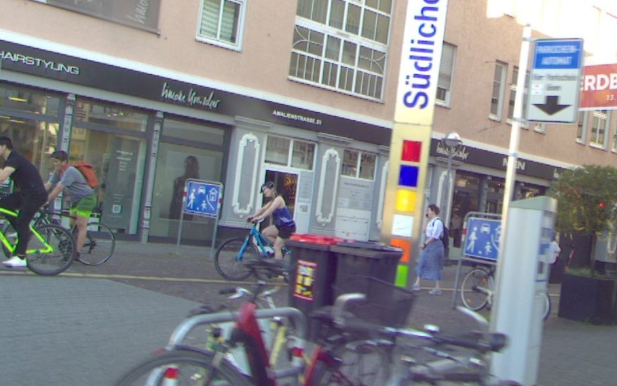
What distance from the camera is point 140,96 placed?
16019mm

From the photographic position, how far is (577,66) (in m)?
5.62

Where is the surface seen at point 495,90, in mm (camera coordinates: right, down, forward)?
(7320, -3858, 25524)

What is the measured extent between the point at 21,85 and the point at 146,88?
246cm

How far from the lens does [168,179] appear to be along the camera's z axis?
662 inches

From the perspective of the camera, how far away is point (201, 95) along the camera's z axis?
656 inches

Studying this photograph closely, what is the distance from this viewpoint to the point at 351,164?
21.3 metres

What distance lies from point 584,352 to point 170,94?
1144 centimetres

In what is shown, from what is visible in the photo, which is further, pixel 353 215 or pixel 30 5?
pixel 353 215

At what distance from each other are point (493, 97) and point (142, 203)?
38.6 ft

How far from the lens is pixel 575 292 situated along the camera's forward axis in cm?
1104

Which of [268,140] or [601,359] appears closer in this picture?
[601,359]

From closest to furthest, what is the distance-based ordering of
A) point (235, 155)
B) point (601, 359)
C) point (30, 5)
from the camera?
point (601, 359) < point (30, 5) < point (235, 155)

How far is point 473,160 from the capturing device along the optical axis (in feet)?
69.6

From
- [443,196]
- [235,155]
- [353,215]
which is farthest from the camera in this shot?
[443,196]

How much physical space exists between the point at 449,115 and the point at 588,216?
10.3 metres

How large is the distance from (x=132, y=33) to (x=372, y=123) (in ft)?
22.1

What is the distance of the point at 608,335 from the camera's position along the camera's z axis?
9.56 m

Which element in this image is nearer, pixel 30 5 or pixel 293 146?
pixel 30 5

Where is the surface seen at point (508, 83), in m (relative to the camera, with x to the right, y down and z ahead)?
(6.72, -3.53, 21.90)

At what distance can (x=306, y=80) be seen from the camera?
18.3 m

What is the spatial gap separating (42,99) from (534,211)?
542 inches

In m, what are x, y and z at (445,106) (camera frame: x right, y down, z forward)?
(4.32, -2.61, 20.65)
